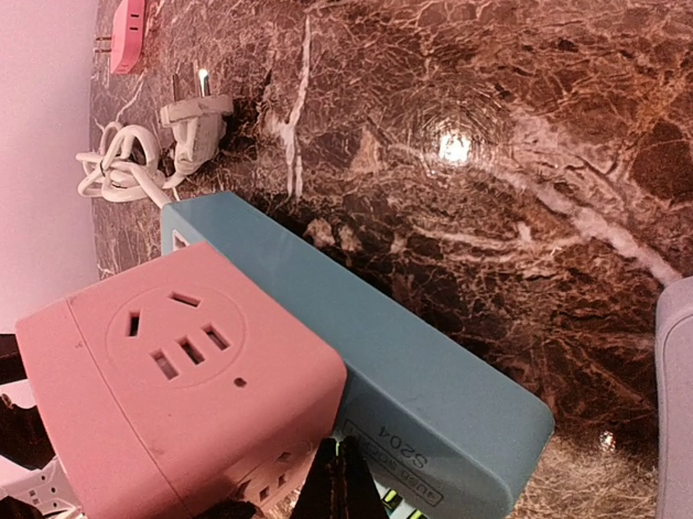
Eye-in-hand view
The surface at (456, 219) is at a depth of 9.9cm.
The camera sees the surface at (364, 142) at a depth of 11.5cm.
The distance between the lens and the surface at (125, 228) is 32.8cm.
